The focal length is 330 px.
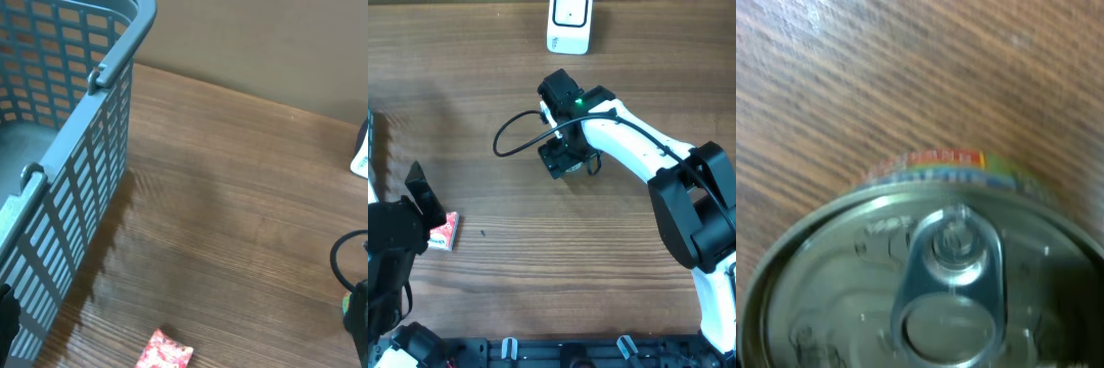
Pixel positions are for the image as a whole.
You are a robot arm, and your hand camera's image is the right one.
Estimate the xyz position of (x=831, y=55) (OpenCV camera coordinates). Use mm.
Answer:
(-20, -30, 82)

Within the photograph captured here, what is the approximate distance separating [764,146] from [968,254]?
61 mm

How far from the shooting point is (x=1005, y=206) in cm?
6.2

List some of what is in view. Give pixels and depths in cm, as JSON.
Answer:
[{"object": "metal can", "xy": [951, 276], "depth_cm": 6.2}]

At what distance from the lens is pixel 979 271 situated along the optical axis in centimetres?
6.2

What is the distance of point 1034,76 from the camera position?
7.5cm

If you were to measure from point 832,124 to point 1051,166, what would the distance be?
2.21 inches

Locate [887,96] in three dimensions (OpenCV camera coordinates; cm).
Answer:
(-0.8, -2.1, 8.2)

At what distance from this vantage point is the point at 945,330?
65 millimetres

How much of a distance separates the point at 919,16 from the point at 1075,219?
6.4 cm

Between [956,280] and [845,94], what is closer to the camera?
[956,280]

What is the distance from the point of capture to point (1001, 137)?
3.18 inches

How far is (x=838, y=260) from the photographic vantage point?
0.067 m

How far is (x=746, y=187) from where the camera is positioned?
0.312 ft

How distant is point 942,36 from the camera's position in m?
0.076

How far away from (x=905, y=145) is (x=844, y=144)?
0.015 m
